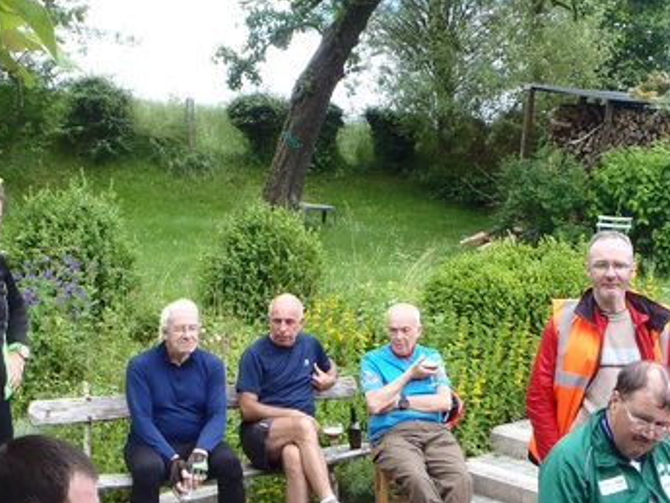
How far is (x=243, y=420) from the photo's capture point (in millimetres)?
6029

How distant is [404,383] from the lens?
19.1ft

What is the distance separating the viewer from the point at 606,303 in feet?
14.9

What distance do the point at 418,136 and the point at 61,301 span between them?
1797 cm

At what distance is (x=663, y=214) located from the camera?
15522mm

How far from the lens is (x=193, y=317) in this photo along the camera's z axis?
18.6ft

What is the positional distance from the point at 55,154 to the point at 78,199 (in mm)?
14144

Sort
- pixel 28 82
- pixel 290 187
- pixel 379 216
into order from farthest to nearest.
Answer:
pixel 379 216, pixel 290 187, pixel 28 82

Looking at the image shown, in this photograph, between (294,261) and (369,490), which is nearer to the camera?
(369,490)

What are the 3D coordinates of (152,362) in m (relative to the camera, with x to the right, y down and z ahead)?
(-1.00, 0.61, 5.70)

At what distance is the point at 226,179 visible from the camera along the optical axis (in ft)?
78.2

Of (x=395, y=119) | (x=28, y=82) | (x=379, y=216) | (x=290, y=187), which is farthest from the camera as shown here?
(x=395, y=119)

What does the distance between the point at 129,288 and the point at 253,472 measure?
151 inches

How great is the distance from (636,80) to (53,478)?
19.6 m

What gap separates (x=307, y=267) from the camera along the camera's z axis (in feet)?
32.1

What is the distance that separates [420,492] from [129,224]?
14.1m

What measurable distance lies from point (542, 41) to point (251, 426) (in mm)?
19928

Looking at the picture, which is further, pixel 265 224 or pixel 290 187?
pixel 290 187

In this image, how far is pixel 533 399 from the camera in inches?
185

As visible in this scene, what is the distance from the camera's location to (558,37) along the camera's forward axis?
23830mm

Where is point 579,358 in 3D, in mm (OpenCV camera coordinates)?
(1101, 481, 4534)

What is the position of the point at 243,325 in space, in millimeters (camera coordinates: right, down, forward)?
(-792, 643, 8986)

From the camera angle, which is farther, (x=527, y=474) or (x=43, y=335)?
(x=43, y=335)
